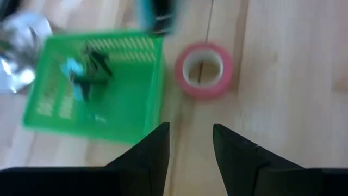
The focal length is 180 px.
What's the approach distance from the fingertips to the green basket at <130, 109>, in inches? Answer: about 4.3 inches
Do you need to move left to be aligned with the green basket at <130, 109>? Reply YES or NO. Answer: YES
